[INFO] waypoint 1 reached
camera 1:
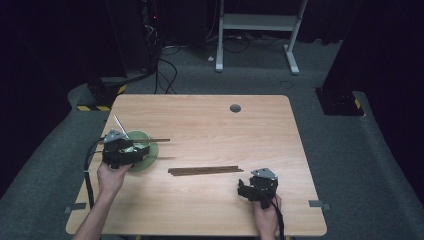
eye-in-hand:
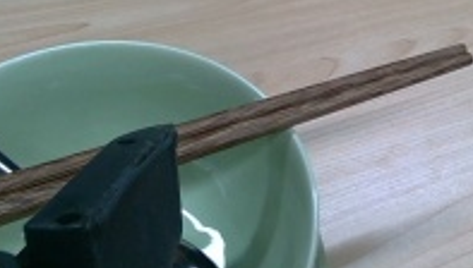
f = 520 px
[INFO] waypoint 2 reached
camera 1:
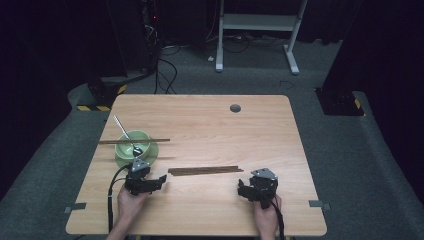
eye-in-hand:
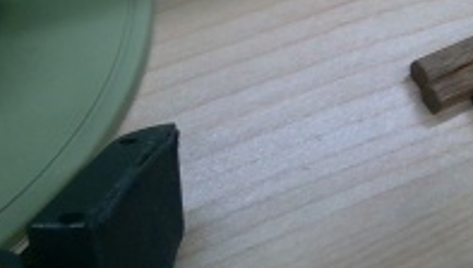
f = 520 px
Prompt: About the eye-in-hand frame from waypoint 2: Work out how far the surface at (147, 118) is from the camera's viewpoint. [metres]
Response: ~0.124 meters

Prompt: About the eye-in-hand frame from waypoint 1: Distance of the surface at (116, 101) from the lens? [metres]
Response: ~0.189 meters

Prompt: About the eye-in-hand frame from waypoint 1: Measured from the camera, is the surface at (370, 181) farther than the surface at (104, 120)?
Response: yes

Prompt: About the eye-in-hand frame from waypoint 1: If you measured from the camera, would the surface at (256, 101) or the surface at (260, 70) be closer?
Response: the surface at (256, 101)

